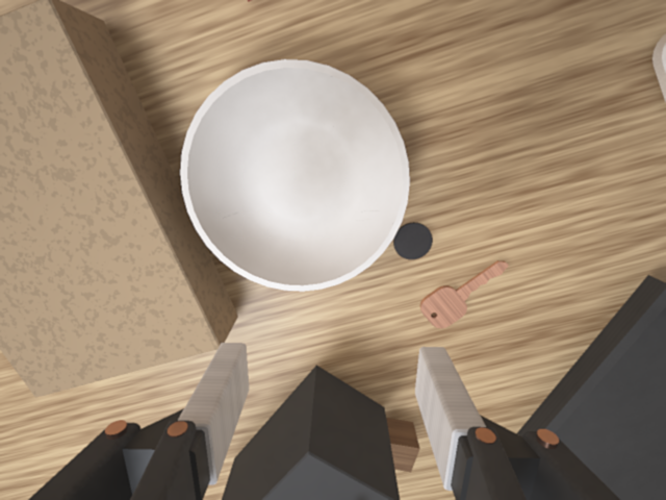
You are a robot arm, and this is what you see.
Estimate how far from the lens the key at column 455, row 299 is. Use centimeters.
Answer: 20.6 cm
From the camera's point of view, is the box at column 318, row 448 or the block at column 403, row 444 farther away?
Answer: the block
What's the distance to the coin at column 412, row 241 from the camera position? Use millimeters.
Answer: 195 mm
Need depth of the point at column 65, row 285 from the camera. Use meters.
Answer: 0.172 m
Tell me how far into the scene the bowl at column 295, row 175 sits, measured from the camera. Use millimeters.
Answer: 182 mm
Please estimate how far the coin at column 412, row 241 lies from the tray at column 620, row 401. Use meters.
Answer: 0.183 m
